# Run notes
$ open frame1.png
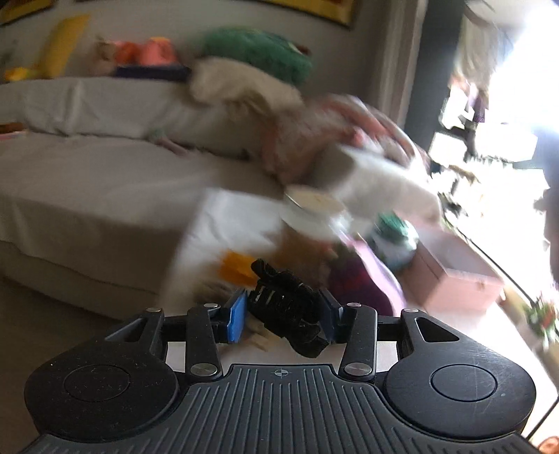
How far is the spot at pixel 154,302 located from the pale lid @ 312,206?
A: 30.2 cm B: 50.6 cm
B

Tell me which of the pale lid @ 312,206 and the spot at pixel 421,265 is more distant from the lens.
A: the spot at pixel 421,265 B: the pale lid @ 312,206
A

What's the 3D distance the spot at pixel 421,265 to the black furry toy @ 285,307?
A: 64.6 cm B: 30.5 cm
B

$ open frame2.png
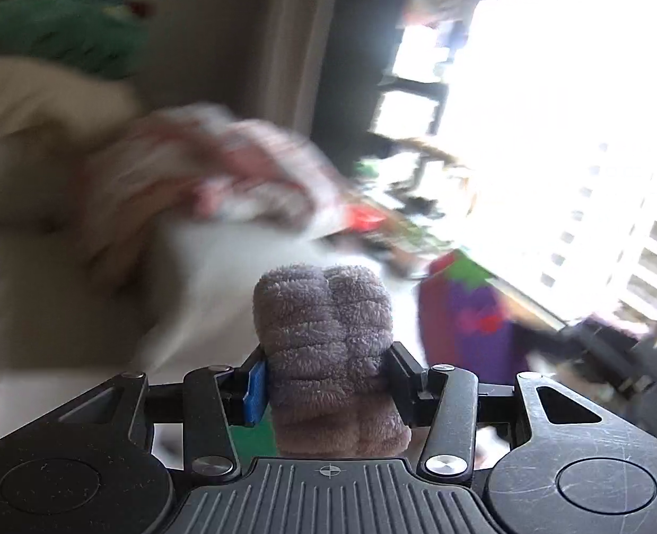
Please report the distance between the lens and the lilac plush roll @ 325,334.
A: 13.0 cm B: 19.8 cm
A

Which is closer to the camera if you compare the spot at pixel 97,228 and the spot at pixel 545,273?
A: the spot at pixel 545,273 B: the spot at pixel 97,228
B

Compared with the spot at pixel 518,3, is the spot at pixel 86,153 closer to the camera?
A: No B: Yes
B

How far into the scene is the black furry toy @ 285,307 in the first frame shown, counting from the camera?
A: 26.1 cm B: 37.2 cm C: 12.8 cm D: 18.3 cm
C

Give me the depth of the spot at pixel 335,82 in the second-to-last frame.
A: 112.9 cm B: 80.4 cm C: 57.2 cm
A

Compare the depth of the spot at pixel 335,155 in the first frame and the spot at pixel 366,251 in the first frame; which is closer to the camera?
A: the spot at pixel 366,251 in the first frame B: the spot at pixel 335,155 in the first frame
A

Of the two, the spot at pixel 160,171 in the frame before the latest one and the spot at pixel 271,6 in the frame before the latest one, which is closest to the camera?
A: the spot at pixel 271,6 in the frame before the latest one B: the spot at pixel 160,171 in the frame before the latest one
B

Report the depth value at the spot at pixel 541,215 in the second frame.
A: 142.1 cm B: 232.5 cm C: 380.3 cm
B

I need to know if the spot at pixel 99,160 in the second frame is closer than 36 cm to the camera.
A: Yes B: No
B

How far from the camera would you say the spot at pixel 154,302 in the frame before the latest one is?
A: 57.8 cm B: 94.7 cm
A

